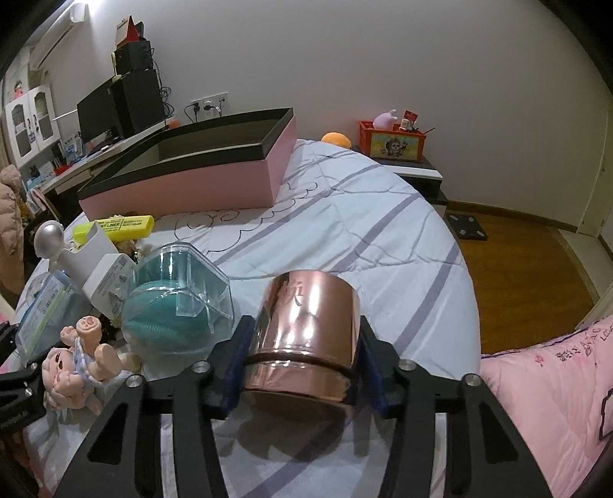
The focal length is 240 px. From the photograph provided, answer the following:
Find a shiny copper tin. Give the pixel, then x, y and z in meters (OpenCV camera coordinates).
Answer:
(307,322), at (0.002, 0.021, 0.081)

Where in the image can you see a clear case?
[172, 303]

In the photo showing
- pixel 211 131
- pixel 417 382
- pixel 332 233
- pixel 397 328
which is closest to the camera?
pixel 417 382

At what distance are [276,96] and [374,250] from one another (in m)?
1.286

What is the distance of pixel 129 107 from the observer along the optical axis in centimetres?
76.4

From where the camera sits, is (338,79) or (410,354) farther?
(338,79)

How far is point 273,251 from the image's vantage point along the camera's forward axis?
0.533ft

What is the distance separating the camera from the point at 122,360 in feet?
0.308

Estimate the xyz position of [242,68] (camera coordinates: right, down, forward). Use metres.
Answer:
(-0.324, -1.054, 0.932)

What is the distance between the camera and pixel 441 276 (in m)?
0.135

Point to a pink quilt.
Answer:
[556, 383]

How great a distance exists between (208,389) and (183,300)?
4.3 centimetres

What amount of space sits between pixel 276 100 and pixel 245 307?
132.0cm

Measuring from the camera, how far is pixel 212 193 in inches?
7.85

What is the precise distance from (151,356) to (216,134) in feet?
1.267

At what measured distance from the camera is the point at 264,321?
3.45 inches

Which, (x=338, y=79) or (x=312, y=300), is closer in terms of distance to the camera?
(x=312, y=300)

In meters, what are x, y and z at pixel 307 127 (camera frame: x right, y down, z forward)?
(0.034, -0.760, 1.180)

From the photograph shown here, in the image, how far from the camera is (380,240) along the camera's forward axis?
0.530 feet

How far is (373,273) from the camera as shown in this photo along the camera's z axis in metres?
0.141
